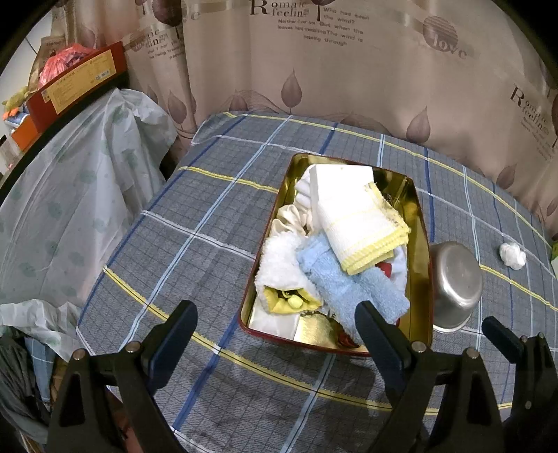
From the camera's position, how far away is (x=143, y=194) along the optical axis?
0.67m

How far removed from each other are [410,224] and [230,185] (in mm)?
264

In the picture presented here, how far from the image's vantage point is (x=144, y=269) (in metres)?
0.24

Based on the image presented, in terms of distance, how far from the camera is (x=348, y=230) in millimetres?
172

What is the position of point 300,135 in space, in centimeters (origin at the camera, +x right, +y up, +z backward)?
(5.0, 20.7, -38.3)

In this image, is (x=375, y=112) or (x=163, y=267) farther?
(x=375, y=112)

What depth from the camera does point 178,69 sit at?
0.31 metres

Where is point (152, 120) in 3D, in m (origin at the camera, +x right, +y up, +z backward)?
(-0.411, 0.401, -0.548)

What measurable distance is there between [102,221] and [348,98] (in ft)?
2.46

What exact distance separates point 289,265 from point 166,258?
0.16m

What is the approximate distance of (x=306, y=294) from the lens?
7.12 inches

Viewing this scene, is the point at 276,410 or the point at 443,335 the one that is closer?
the point at 276,410

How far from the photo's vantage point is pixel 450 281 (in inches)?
6.85

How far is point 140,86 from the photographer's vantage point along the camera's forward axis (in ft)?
1.52

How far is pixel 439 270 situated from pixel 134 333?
0.36 m

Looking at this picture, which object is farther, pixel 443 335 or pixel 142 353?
pixel 443 335

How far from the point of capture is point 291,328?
0.19 meters

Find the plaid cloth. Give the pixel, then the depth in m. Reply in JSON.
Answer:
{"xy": [195, 223], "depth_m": 0.278}
